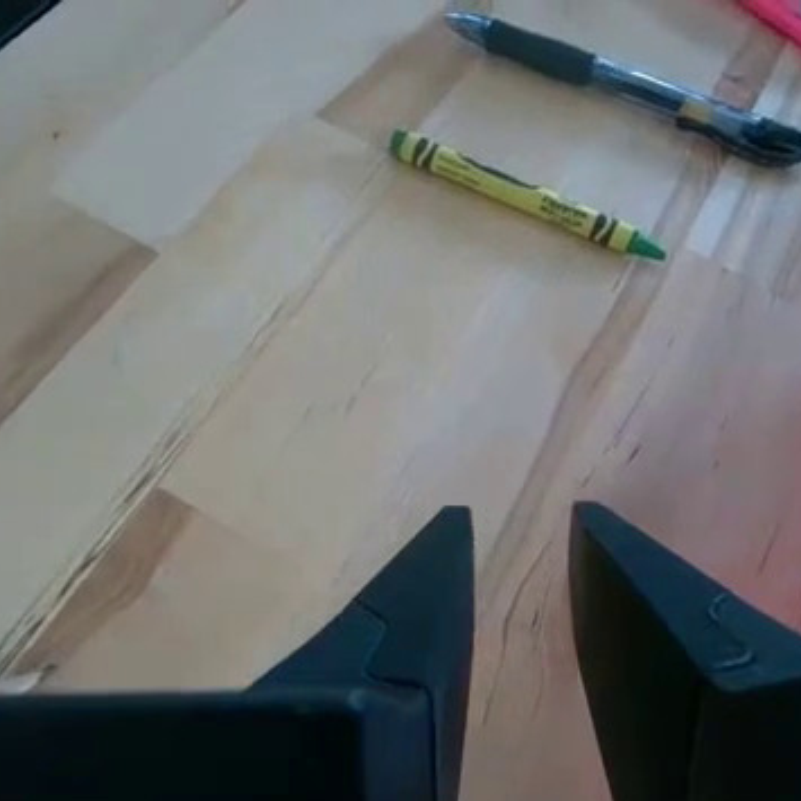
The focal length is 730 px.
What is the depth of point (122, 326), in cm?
20.0
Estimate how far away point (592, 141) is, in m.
0.244
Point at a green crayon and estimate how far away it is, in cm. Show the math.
Position in the image: (524, 195)
Edge pixels: (391, 139), (664, 257)
Size in the image = √((664 − 391)² + (257 − 139)²) = 297 px
Actual size ≈ 9.3 cm
Distance = focal length × actual size ÷ size in the image = 730 × 9.3 ÷ 297 = 22.9 cm
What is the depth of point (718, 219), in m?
0.235
